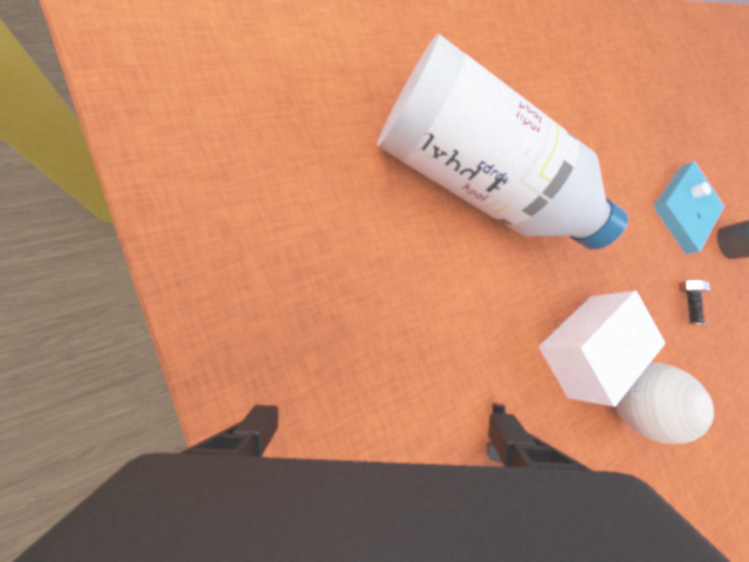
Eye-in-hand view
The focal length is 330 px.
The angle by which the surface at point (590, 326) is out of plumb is 0°.
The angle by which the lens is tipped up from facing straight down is 23°.
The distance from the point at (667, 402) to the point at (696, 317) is 121 millimeters.
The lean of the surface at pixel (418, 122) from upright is 30°.
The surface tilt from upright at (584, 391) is 0°.
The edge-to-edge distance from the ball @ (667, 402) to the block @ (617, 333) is 4 millimeters.
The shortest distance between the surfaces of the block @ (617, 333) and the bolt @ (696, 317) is 82 millimeters.
